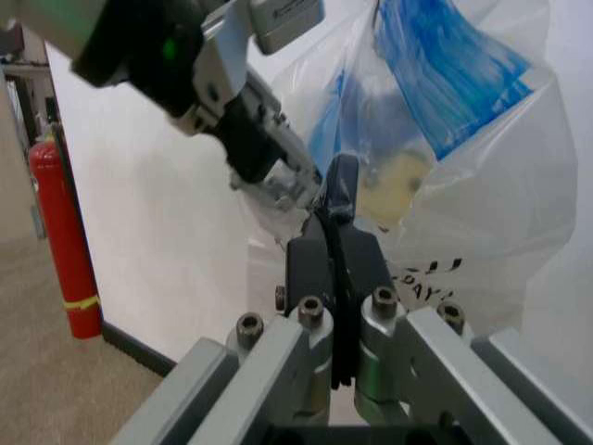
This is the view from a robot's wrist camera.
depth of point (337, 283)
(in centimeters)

Maybe 10.6 centimeters.

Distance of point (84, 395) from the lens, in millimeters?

Roughly 743 millimeters.

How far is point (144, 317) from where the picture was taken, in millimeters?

I'd say 740 millimeters.

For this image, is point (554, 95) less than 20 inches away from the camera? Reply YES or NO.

YES.

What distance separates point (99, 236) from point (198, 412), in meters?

It comes to 0.860 meters.

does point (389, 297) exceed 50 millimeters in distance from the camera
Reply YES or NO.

YES.

